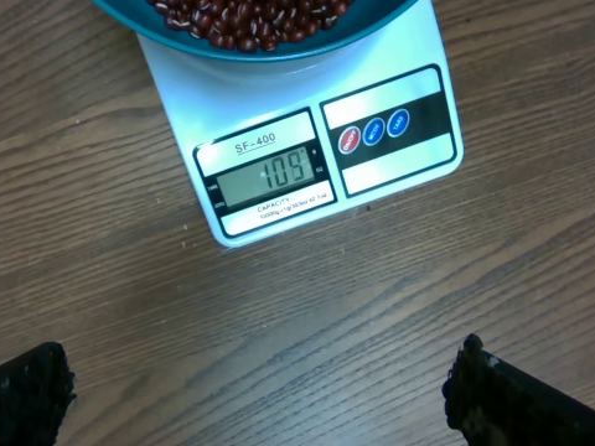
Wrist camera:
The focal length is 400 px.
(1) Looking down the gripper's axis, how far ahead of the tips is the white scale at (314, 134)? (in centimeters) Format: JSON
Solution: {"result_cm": 15.1}
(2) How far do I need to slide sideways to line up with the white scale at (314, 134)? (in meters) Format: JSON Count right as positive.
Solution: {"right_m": 0.026}
